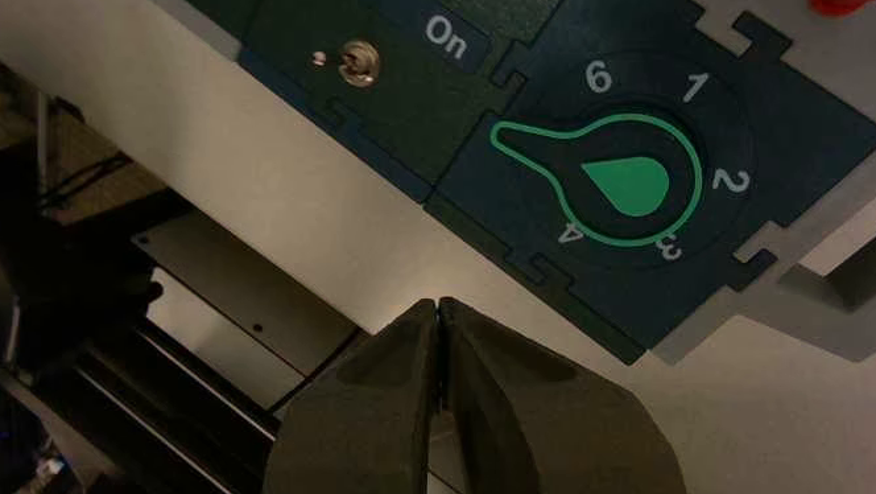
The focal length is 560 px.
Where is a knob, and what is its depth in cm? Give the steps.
Location: (620, 181)
Edges: (596, 120), (596, 239)
Apparent size = 239 - 120 = 119 px
Actual size: about 3.7 cm
Depth = focal length * actual size / apparent size = 560 * 3.7 / 119 = 17.4 cm
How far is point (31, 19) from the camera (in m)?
0.383
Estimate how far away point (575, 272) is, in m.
0.205
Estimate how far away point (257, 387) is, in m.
0.534
